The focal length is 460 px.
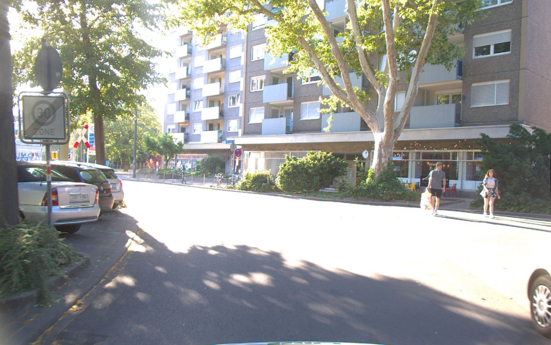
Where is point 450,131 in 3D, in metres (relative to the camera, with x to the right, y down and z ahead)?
(10.08, -2.17, 27.46)

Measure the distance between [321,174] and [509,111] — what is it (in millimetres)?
11242

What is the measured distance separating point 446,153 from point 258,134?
53.7ft

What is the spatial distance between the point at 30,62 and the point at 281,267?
14548 mm

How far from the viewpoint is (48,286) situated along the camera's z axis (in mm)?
5137

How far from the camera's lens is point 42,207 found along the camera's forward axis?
8.24 m

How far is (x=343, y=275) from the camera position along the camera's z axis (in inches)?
271

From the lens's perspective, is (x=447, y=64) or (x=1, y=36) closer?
(x=1, y=36)

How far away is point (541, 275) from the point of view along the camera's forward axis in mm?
4982

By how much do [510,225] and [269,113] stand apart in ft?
97.0

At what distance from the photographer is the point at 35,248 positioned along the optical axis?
508cm

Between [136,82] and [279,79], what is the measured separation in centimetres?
2573

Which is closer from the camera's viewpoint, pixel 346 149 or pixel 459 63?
pixel 459 63

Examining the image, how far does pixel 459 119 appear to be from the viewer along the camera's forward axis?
2807 centimetres

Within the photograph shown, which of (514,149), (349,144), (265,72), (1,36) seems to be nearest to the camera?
(1,36)

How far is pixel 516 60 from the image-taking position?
86.2 feet

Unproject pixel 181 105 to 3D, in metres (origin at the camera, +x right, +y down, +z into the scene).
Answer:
(-13.54, -8.43, 63.49)

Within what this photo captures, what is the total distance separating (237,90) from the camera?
53965mm

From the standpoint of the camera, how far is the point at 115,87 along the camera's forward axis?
16485 mm

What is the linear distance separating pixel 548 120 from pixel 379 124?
12364 mm

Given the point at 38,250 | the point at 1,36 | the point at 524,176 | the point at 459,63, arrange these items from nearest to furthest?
the point at 38,250 < the point at 1,36 < the point at 524,176 < the point at 459,63

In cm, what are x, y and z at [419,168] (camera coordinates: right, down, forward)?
(946, -12, 3128)
